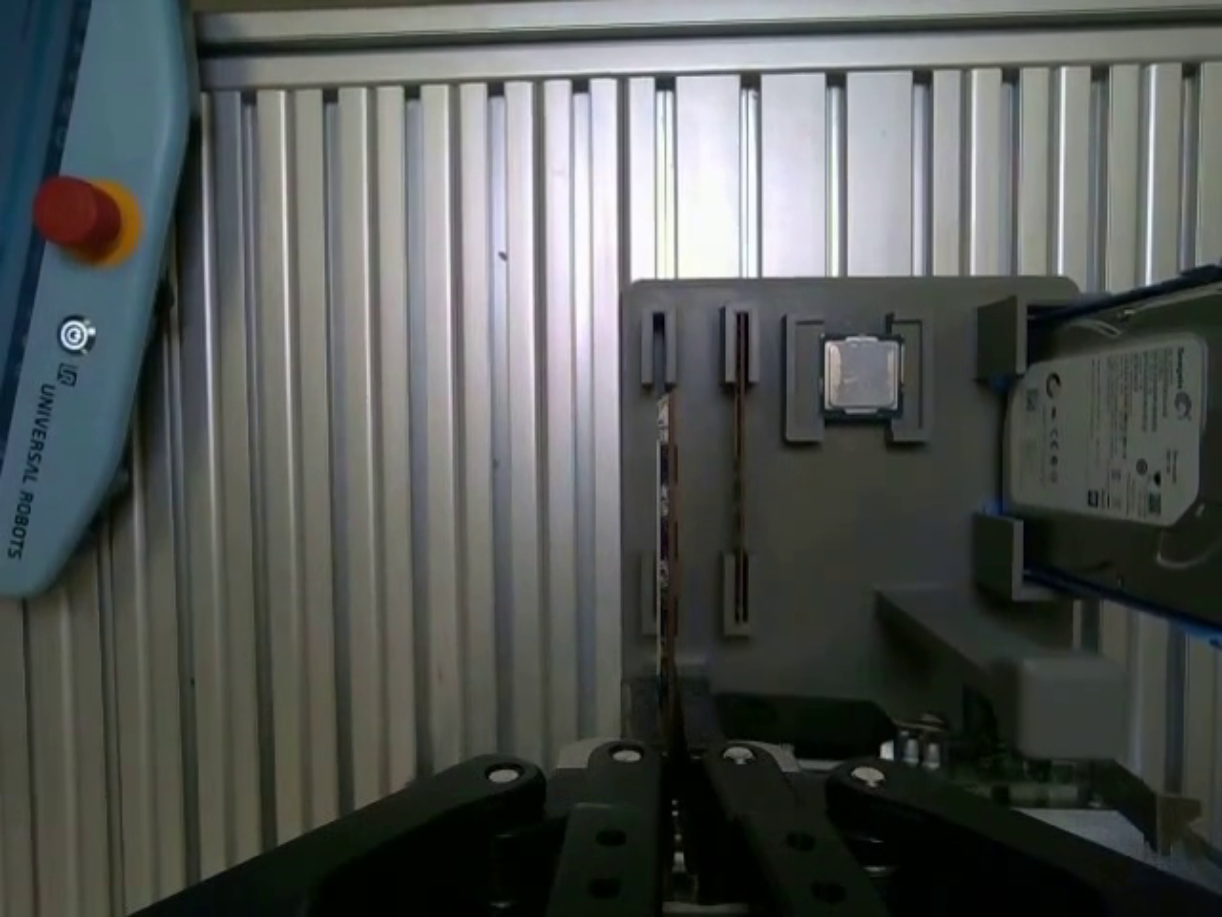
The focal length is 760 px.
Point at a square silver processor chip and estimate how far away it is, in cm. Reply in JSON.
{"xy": [860, 363], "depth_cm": 32.9}
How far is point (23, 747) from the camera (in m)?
0.376
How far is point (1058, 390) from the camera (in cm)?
29.0
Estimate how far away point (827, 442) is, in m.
0.342
